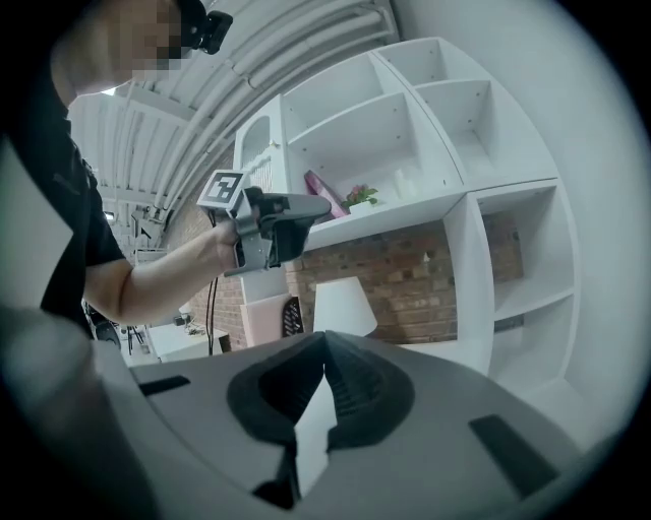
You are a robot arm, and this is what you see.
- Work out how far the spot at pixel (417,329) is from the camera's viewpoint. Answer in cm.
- It's 52.3 cm away.
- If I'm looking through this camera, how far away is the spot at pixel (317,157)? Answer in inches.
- Maybe 20.2 in.
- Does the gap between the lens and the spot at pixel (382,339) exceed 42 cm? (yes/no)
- Yes
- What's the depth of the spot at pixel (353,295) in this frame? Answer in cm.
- The depth is 45.1 cm.
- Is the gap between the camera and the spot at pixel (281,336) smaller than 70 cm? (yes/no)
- Yes
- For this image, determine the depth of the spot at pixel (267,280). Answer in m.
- It's 0.620 m away.
